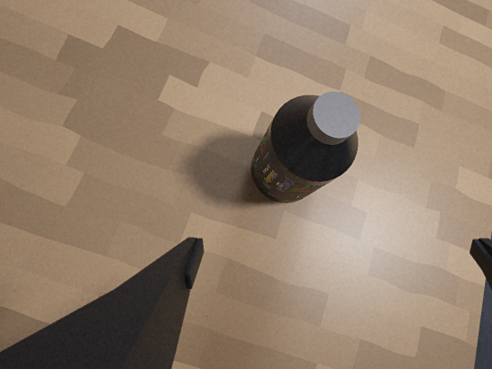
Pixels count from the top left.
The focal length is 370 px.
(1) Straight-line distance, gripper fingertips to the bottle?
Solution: About 122 mm straight-line.
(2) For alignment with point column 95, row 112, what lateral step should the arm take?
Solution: Just about 183 mm to the left.
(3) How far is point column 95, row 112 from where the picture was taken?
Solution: Somewhere near 321 mm.
